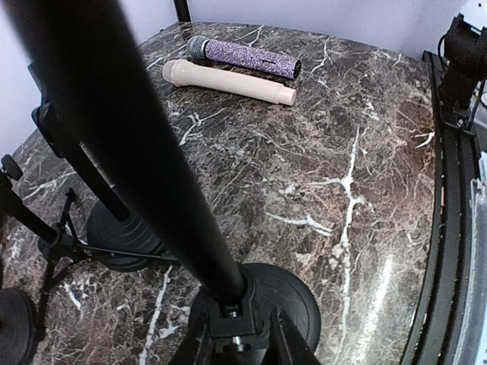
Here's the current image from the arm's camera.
If the gripper ignored the item closer to the image's bottom edge, which of the cream microphone or the base disc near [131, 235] would it pick?
The cream microphone.

Is the claim 'the base disc is not on the right side of the photo' correct?
Yes.

For someone facing the lens head-on, which arm, right or left, could reach the base disc without crossing their body?
Right.

Moving straight from the camera at a steady speed, which of the base disc or the cream microphone would be reached sooner?
The base disc.

Would the base disc need a longer hook than the cream microphone to pull it in to the camera?
No.

